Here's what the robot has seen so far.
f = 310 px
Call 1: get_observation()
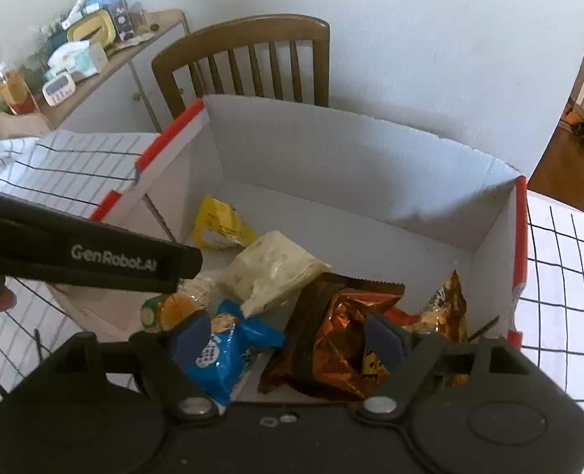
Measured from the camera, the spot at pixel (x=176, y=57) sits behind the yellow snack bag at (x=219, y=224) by 0.364 metres.
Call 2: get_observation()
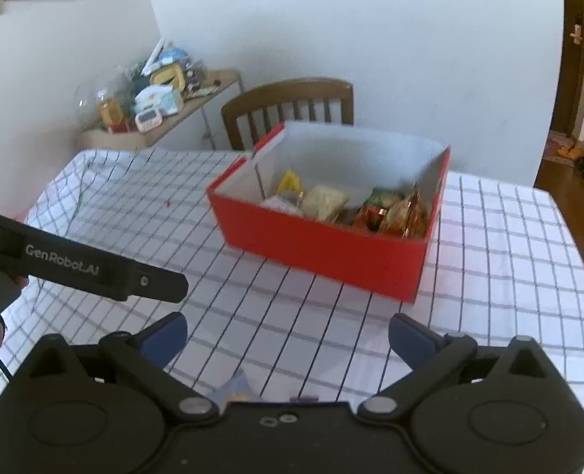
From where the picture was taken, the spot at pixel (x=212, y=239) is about 0.479 metres away.
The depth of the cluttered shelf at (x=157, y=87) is 0.869 metres.
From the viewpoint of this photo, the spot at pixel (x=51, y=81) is 0.674 metres away.
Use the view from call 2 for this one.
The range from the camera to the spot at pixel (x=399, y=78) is 0.986 metres.
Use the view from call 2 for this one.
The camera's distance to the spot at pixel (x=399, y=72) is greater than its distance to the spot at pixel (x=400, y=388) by 0.910 metres.
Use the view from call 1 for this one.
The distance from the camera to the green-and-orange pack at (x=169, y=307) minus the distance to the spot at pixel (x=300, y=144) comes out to -0.036 metres.
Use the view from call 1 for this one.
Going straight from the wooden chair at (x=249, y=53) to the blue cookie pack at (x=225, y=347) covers 0.761 metres.
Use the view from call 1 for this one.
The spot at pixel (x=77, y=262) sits 0.078 metres from the camera.
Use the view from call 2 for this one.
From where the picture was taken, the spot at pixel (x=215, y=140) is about 1.079 metres away.
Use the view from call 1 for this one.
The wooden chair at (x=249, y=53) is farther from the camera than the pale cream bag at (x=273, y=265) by 0.489 metres.
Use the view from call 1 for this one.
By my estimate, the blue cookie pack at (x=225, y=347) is 0.192 metres from the camera.
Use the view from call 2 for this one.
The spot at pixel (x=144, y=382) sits 0.061 metres from the camera.
